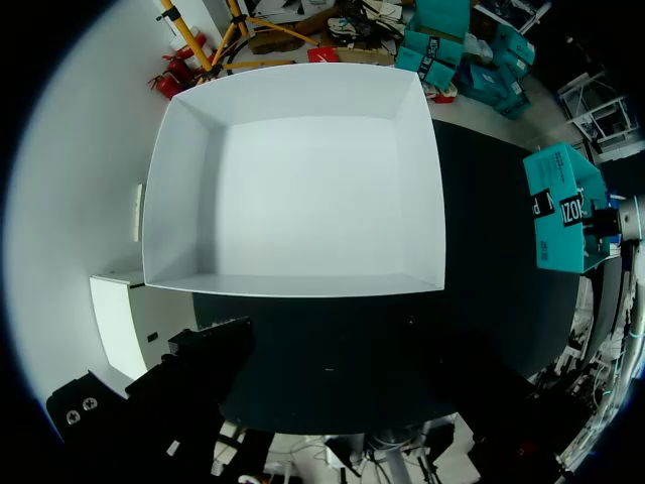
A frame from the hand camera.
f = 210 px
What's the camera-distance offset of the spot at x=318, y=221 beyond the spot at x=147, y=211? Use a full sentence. Along the optical axis, the spot at x=318, y=221 is offset behind the spot at x=147, y=211 by 13.3 cm.
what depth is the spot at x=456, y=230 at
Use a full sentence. The estimated depth of the spot at x=456, y=230 from the camera is 34.4 cm.
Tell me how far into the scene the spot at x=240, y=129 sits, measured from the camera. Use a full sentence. As far as I can tell, the spot at x=240, y=129 is 34.0 cm from the camera.
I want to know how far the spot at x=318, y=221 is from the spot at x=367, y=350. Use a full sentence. The segment joining the spot at x=318, y=221 and the spot at x=367, y=350 has a length of 24.2 cm.
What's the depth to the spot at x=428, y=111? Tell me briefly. The spot at x=428, y=111 sits 20.3 cm from the camera.
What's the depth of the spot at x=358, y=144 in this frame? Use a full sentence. Along the camera's viewing axis, the spot at x=358, y=144 is 34.0 cm out.
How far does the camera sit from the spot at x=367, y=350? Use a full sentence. The distance from the camera to the spot at x=367, y=350 is 34.7 cm.
